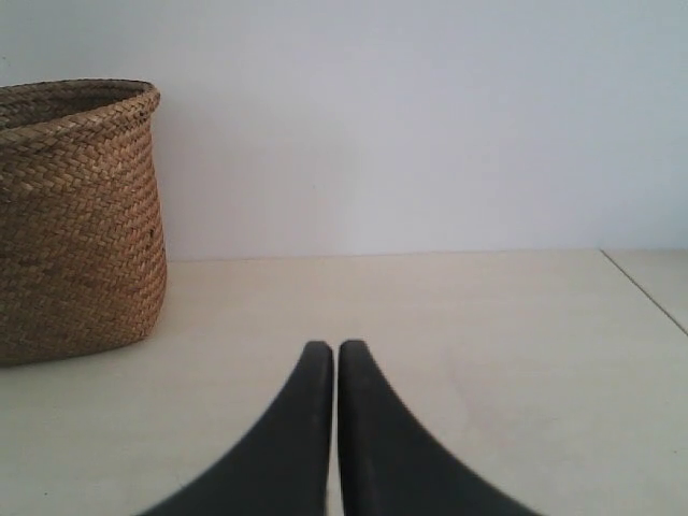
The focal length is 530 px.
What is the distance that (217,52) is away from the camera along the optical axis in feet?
1.936

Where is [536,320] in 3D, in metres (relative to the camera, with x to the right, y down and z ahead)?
(0.204, 0.091, 0.560)

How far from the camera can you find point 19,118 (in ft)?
1.993

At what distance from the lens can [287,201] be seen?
670 mm

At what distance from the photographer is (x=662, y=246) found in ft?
2.307

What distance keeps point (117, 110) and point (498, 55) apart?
1.321 feet

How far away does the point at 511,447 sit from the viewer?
16.18 inches

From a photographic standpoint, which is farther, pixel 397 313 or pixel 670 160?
pixel 670 160

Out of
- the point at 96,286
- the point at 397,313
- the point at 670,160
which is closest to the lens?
the point at 96,286

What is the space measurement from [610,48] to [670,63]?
0.241ft

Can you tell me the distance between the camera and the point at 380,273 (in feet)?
2.161

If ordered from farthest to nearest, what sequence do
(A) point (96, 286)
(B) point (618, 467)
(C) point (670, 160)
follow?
(C) point (670, 160) → (A) point (96, 286) → (B) point (618, 467)

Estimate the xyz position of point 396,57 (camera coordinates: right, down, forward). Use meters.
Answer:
(0.060, -0.198, 0.594)

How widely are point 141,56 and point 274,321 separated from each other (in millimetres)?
328

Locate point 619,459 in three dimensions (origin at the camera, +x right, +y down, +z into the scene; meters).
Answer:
(0.207, 0.168, 0.398)

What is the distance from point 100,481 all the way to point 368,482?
40.5 centimetres

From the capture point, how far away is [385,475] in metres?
0.067

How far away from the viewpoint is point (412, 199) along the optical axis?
0.671 m

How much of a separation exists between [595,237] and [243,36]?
50.4 cm

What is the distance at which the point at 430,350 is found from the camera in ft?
1.703

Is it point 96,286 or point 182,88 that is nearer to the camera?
point 96,286

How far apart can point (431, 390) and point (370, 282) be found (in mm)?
194

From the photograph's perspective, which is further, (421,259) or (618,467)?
(421,259)
